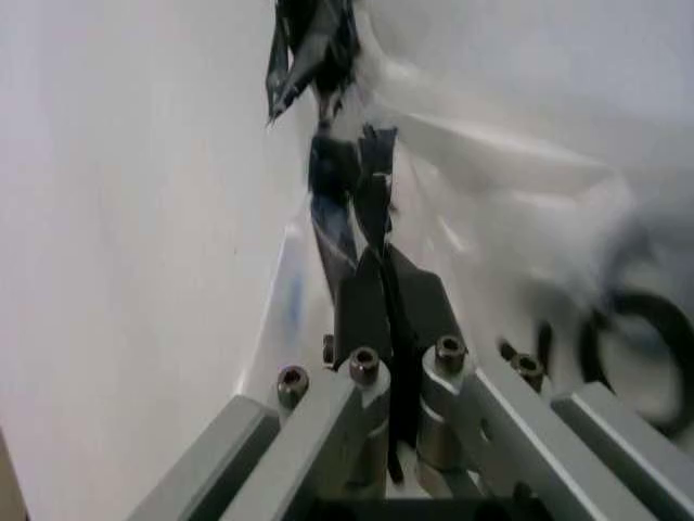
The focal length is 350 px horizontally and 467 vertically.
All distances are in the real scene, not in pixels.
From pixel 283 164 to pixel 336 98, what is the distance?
8.3 cm

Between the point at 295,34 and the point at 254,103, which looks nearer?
the point at 295,34

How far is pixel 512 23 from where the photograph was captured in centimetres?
15.6

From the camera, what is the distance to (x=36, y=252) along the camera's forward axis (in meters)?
0.44

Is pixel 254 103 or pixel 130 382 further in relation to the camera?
pixel 130 382

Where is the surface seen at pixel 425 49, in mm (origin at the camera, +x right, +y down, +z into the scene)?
(41, -80, 175)

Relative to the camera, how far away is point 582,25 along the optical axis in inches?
5.63

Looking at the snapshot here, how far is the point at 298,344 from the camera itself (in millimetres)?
239

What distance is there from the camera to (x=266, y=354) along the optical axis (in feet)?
0.85

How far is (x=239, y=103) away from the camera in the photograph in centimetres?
24.0

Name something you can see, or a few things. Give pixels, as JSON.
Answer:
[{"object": "bag", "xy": [488, 195]}]

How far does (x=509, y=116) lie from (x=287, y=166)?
0.13m

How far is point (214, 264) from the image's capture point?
27.5 centimetres

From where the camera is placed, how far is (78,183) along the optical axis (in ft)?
1.20

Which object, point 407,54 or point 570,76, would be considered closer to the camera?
point 570,76

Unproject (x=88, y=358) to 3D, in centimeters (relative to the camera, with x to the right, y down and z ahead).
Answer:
(-29.6, 8.2, 40.6)

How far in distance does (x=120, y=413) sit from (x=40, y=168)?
23.1 cm

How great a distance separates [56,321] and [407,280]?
19.49 inches
